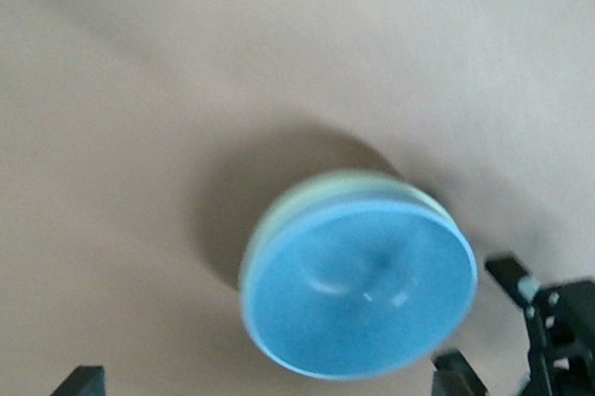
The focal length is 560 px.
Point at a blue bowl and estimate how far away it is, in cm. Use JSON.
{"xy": [360, 289], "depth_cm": 36.8}
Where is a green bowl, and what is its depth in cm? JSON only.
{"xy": [281, 207], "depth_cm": 32.9}
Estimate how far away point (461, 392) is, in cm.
13.5
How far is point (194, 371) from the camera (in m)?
0.408
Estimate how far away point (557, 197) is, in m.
0.378
